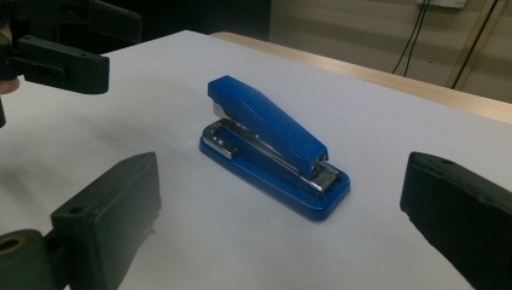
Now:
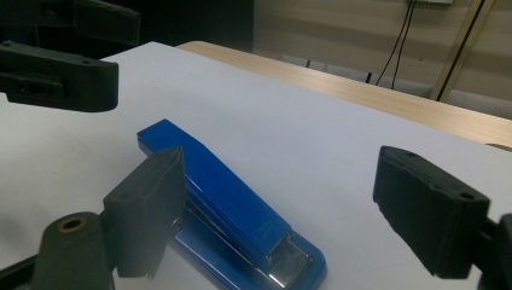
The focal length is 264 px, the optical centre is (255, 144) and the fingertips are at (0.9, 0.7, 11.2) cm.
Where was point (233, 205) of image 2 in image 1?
[285, 130]
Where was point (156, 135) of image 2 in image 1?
[223, 85]
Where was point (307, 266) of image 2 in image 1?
[336, 179]
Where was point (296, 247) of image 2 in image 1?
[328, 166]
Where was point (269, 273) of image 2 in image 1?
[311, 180]
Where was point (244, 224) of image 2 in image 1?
[294, 143]
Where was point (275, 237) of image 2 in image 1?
[317, 153]
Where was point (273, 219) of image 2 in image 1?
[315, 142]
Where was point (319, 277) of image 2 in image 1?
[345, 189]
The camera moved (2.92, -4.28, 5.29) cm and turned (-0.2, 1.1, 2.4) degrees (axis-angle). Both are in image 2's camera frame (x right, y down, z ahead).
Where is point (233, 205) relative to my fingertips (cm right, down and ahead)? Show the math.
Same point in image 1: (285, 130)
Lens distortion: small
With the camera's turn undone = (285, 130) rotated by (0.2, -1.1, -2.4) degrees = (279, 128)
Parallax in y = 128 - 205 = -77 px
Pixels from centre = 128 - 144 = -16 px
Depth = (focal length × move down - pixels from centre × move ahead) / parallax = (264 × (-4.28) - (-16) × 5.29) / (-77) = (-1129.92 - (-84.64)) / (-77) = -1045.28 / (-77) = 13.6 cm
Right of the camera = (x - centre x) × depth / focal length = (233 - 255) × 13.6 / 264 = -1.1 cm
Down from the camera = (y - centre y) × depth / focal length = (205 - 144) × 13.6 / 264 = 3.1 cm
Offset = (right, down, depth) - fingertips = (-1.1, 3.1, 13.6) - (0.9, 0.7, 11.2) = (-2.0, 2.4, 2.4) cm
Between the fingers? no
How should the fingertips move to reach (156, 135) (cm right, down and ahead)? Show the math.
Same point in image 1: (223, 85)
Lens distortion: small
With the camera's turn undone = (223, 85) rotated by (0.2, -1.1, -2.4) degrees = (215, 85)
Parallax in x = 215 - 156 = 59 px
Pixels from centre = 215 - 255 = -40 px
Depth = (focal length × move right - pixels from centre × move ahead) / parallax = (264 × 2.92 - (-40) × 5.29) / 59 = (770.88 - (-211.6)) / 59 = 982.48 / 59 = 16.7 cm
Right of the camera = (x - centre x) × depth / focal length = (156 - 255) × 16.7 / 264 = -6.3 cm
Down from the camera = (y - centre y) × depth / focal length = (135 - 144) × 16.7 / 264 = -0.6 cm
Offset = (right, down, depth) - fingertips = (-6.3, -0.6, 16.7) - (0.9, 0.7, 11.2) = (-7.2, -1.3, 5.5) cm
Between the fingers? no
